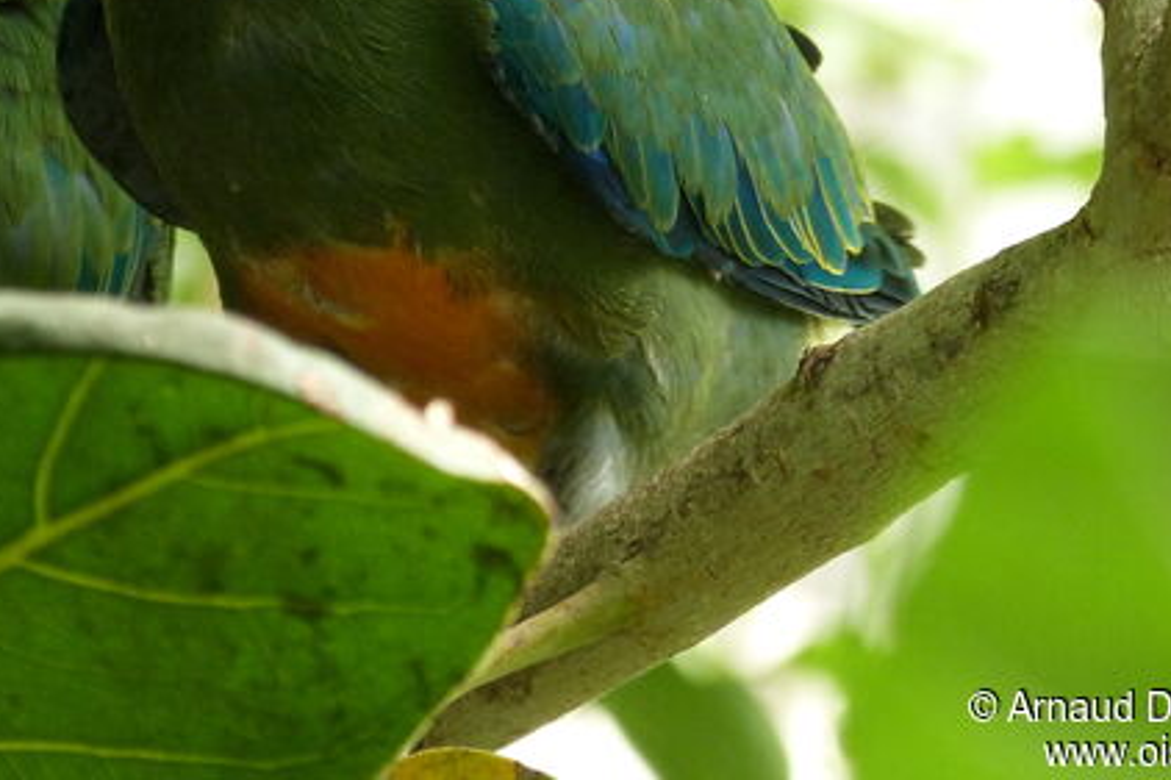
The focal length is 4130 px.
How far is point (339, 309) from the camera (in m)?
0.695
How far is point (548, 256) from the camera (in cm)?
69.0
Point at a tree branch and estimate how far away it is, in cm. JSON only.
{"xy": [770, 495], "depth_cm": 52.3}
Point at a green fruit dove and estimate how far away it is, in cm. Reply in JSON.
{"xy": [406, 20], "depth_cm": 67.8}
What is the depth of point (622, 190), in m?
0.688
